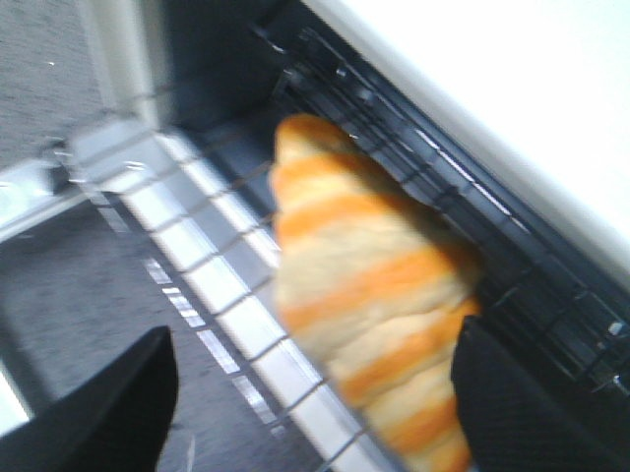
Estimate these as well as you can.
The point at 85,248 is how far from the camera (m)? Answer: 0.260
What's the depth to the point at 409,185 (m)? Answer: 0.292
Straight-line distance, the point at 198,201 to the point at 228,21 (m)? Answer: 0.094
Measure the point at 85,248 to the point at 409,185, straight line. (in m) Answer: 0.187
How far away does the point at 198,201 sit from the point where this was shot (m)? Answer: 0.260
